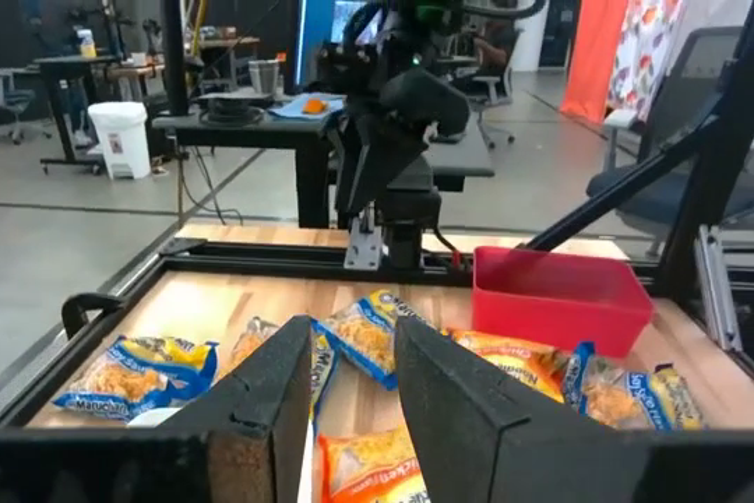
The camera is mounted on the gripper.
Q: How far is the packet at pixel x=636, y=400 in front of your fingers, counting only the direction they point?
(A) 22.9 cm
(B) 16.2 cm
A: (A) 22.9 cm
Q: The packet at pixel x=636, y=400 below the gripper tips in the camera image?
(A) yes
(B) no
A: (A) yes
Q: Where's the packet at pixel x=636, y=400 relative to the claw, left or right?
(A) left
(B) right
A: (B) right
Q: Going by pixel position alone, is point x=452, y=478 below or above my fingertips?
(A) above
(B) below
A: (B) below
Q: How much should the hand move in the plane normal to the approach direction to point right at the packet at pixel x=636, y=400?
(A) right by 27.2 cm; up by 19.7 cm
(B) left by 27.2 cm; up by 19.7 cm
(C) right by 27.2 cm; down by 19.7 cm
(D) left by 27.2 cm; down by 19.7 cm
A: (C) right by 27.2 cm; down by 19.7 cm
